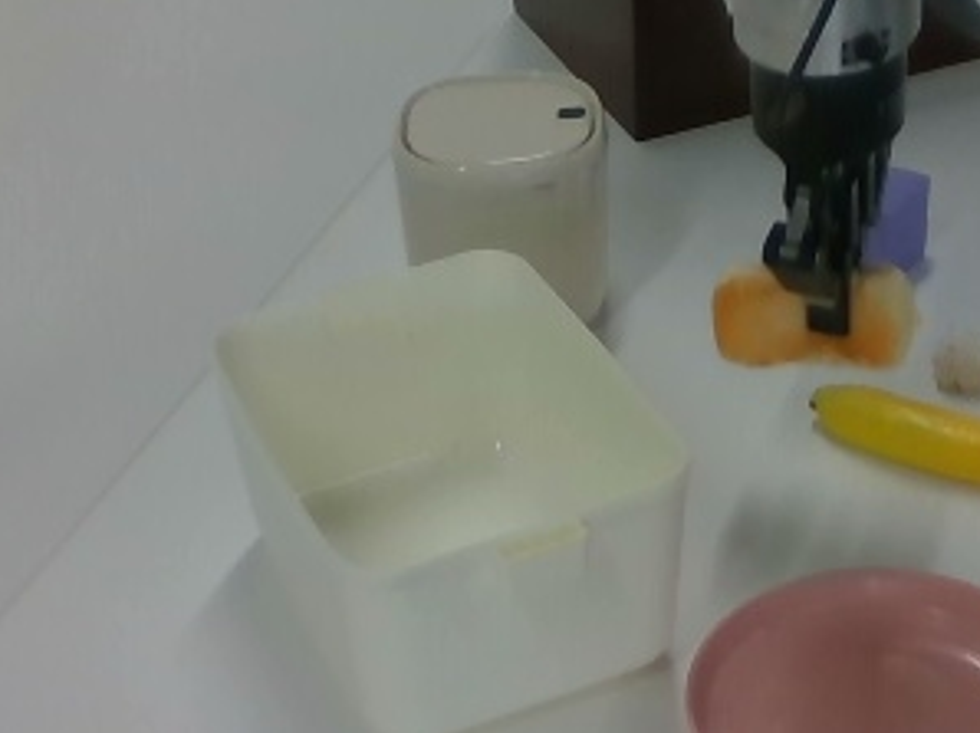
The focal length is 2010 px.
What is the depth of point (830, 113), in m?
0.949
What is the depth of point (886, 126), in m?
0.964
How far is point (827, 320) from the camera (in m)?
1.060
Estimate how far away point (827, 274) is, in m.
1.009
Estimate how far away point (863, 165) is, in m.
1.014
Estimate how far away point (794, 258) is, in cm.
98.2
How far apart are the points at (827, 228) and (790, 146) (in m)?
0.060
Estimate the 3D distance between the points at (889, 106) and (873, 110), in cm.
1.1
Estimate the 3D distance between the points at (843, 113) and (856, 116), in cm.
0.8
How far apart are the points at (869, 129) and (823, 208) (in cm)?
4.8
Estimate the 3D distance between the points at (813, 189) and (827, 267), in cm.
4.8
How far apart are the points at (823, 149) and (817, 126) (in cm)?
1.3
